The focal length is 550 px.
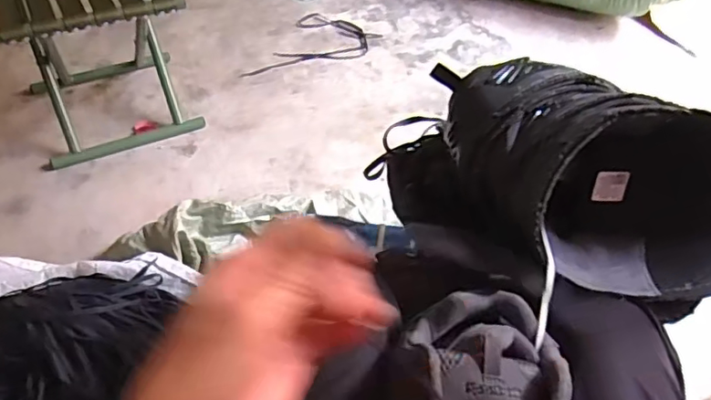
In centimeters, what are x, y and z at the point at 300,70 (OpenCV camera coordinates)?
(-13.3, -31.1, 132.5)

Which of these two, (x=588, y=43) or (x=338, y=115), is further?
(x=588, y=43)

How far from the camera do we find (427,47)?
1.443 meters

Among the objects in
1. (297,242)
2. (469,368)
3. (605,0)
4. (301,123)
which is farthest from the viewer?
(605,0)

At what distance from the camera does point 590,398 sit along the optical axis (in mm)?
371

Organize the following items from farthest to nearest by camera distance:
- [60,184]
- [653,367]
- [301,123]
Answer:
1. [301,123]
2. [60,184]
3. [653,367]

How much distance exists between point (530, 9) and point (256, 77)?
84.5 centimetres

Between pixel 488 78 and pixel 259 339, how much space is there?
35.9cm

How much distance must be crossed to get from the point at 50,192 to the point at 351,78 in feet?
2.320

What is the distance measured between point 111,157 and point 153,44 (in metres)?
0.243

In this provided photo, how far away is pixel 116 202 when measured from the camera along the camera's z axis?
1.036m

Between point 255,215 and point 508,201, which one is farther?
point 255,215

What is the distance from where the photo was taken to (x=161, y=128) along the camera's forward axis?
1160 millimetres

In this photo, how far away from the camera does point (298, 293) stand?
238 millimetres

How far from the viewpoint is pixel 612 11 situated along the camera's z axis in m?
1.506

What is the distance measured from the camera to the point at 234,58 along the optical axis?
1361 mm

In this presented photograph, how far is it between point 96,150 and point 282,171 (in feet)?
1.247

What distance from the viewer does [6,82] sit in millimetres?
1239

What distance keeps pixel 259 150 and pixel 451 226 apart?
0.702 meters

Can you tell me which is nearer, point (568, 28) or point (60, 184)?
point (60, 184)

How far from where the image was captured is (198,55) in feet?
4.457

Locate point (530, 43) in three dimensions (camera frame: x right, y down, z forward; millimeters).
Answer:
(472, -423, 1508)

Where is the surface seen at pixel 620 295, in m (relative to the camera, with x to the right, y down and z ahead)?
(0.198, 0.071, 0.422)
